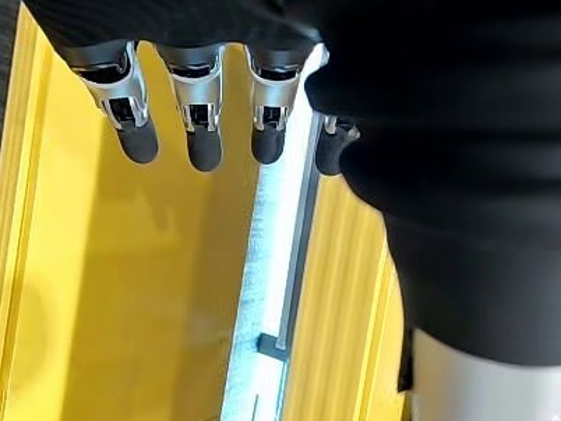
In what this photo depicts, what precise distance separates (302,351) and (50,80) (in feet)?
1.206

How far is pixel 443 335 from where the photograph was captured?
0.214 ft

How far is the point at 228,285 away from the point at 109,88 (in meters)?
0.684

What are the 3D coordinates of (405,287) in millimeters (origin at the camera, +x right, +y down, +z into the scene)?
(19, 12, 70)

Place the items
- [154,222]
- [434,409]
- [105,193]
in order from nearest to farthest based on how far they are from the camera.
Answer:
[434,409] < [105,193] < [154,222]

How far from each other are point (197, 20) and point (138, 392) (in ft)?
2.024

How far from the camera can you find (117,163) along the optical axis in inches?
20.69

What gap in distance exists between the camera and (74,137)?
469 millimetres

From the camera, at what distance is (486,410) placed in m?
0.065

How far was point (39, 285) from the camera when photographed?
1.438 feet

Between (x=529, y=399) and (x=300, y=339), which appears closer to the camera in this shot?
(x=529, y=399)

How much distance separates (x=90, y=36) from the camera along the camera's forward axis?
0.310ft

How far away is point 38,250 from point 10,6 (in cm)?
36.5

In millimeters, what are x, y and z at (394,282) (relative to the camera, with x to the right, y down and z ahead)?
(74, 48, 295)

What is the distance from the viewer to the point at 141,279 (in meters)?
0.577

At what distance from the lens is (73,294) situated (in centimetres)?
47.8

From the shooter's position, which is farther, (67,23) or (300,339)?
(300,339)

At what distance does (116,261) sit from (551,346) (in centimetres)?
53.6

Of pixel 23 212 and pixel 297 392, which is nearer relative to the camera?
pixel 297 392

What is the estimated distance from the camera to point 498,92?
0.168 ft

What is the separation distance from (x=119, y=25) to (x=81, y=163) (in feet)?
1.421

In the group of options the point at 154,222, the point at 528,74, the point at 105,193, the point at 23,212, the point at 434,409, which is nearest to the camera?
the point at 528,74

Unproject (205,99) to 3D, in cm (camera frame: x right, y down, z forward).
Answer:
(-2.8, -4.1, 16.4)
